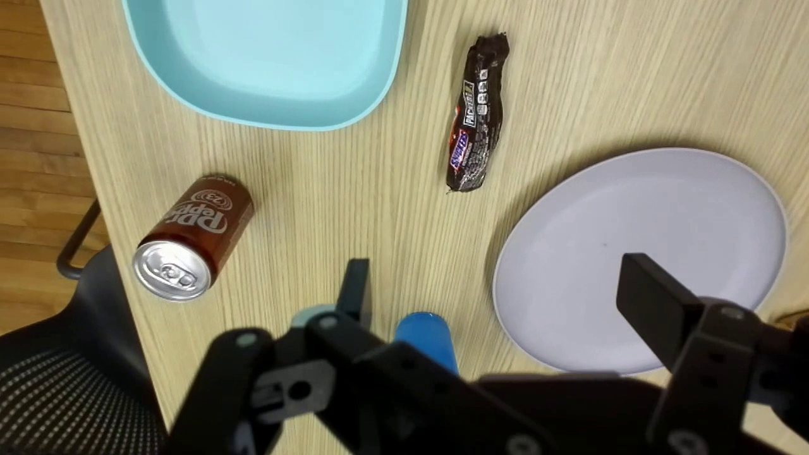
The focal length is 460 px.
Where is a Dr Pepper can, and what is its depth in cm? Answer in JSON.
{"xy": [197, 230], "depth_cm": 33.1}
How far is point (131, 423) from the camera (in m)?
0.833
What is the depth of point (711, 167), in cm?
38.3
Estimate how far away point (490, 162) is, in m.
0.392
